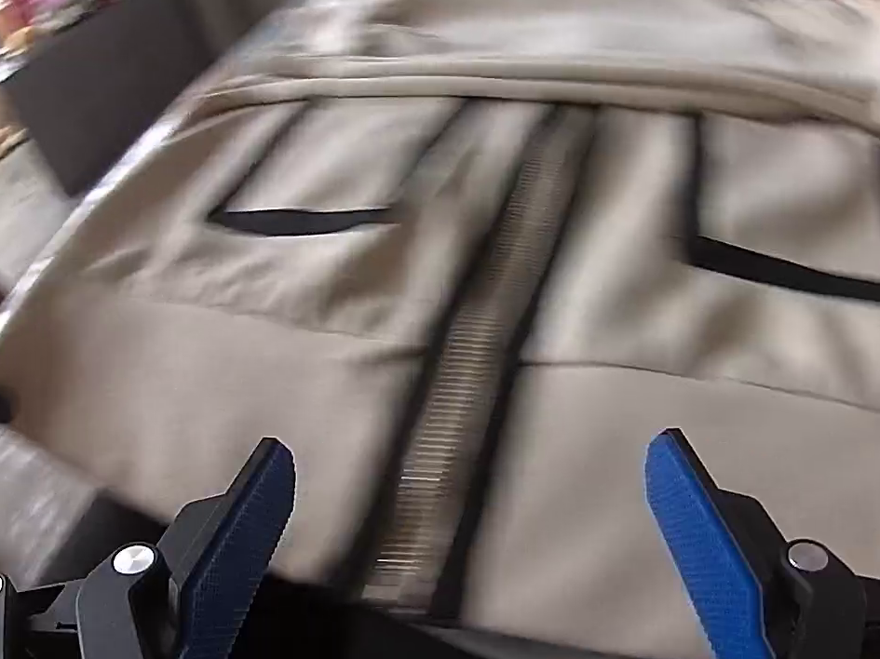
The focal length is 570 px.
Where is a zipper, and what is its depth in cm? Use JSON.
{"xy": [433, 479], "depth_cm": 17.1}
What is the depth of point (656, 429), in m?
0.166
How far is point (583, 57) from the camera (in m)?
0.312
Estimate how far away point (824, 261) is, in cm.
20.6
